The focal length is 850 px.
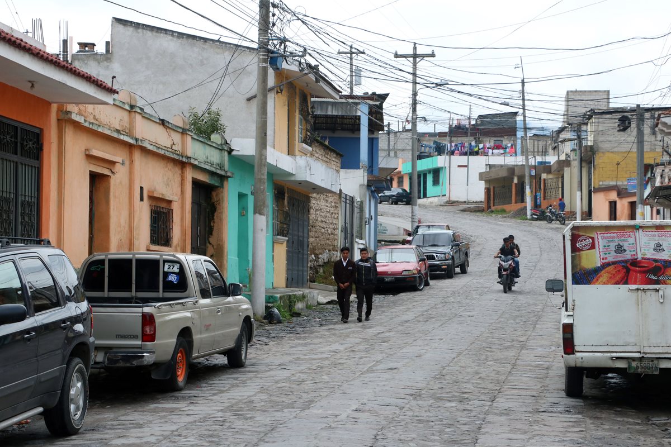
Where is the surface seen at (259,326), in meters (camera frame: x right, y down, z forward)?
(-1.72, 2.33, 19.33)

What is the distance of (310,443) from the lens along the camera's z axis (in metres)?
7.55

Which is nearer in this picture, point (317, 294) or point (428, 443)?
point (428, 443)

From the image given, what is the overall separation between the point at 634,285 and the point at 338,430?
3.94 m

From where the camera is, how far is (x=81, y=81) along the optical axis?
43.6 ft

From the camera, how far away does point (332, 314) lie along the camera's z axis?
2311 centimetres

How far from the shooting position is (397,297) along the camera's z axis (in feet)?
91.1

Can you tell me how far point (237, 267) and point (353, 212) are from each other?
50.2 ft

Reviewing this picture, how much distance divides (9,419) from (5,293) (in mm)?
1035

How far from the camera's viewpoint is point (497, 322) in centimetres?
1978

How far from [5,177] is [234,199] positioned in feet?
34.5

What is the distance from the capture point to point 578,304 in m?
9.78

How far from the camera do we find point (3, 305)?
21.9 ft

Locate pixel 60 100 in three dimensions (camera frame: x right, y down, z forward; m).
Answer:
(-4.58, -2.05, 14.21)

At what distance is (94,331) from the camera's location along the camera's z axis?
1007 centimetres

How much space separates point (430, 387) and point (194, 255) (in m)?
3.80

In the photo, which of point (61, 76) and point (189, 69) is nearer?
point (61, 76)

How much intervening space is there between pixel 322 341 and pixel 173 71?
11.9 meters

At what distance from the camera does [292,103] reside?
92.4ft

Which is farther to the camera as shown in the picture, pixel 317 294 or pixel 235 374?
pixel 317 294

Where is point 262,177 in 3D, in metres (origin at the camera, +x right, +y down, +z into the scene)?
(-1.66, -1.04, 19.38)

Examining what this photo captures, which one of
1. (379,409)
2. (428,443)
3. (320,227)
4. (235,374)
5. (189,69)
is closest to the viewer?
(428,443)

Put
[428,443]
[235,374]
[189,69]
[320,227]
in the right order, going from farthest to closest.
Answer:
1. [320,227]
2. [189,69]
3. [235,374]
4. [428,443]
